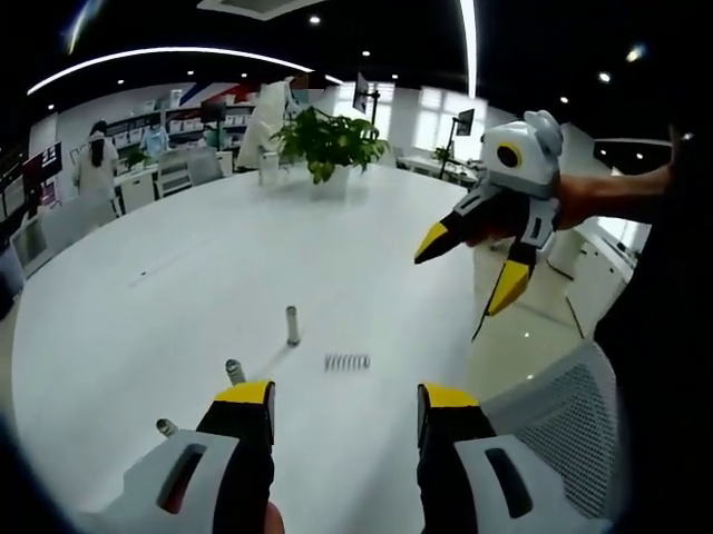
What's the range from the camera to point (248, 87) (m)? Roughly is fine.
Answer: 4.0 meters
From the camera's point of view, which is nearer: point (400, 92) or point (525, 337)?
Answer: point (525, 337)
Checking: how far is point (400, 92) from point (420, 160) (m)? Roughly is fine.
Answer: 2.7 meters
ok so point (439, 373) and point (420, 160), which one is further away from the camera in this shot
Answer: point (420, 160)
Determine the additional camera distance of point (435, 167) over point (508, 315). Report lengths in m. Roughly is fine.
Answer: 1.2 meters
